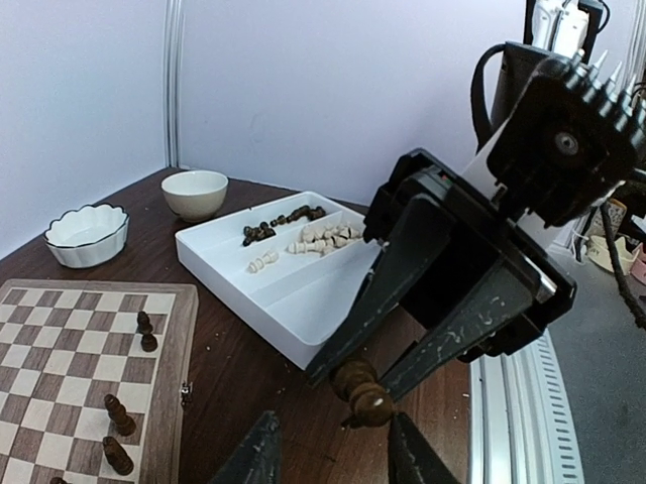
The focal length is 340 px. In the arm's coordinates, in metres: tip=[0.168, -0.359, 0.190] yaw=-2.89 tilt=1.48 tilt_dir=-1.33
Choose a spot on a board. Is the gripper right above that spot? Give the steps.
Board: pixel (71, 342)
Where the gripper would land: (336, 428)
Offset right in the picture ≈ -0.250 m
Offset up in the picture ≈ 0.127 m
Picture right, in the arm's axes = (cos(yaw), sin(yaw)) = (cos(-2.89), sin(-2.89)) = (-0.969, -0.249)
Picture up, in the arm's axes = (-sin(yaw), cos(yaw)) = (0.249, -0.969)
Move = offset right * picture right + offset up * picture up = -0.250 * (-0.969, -0.249) + 0.127 * (0.249, -0.969) = (0.274, -0.061) m
Target = tip + move = (0.168, -0.359) + (0.274, -0.061) = (0.442, -0.420) m
Distance to move = sqrt(0.274^2 + (-0.061)^2) = 0.281 m
Lined up (within 0.02 m)? 0.281 >= 0.02, so no
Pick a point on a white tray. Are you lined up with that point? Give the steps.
White tray: pixel (295, 301)
Where the gripper would land: (336, 428)
Offset right in the picture ≈ -0.032 m
Offset up in the picture ≈ 0.269 m
Picture right, in the arm's axes = (cos(yaw), sin(yaw)) = (cos(-2.89), sin(-2.89)) = (-0.969, -0.249)
Picture up, in the arm's axes = (-sin(yaw), cos(yaw)) = (0.249, -0.969)
Move = offset right * picture right + offset up * picture up = -0.032 * (-0.969, -0.249) + 0.269 * (0.249, -0.969) = (0.098, -0.253) m
Target = tip + move = (0.168, -0.359) + (0.098, -0.253) = (0.266, -0.612) m
Distance to move = sqrt(0.098^2 + (-0.253)^2) = 0.271 m
Lined up (within 0.02 m)? 0.271 >= 0.02, so no
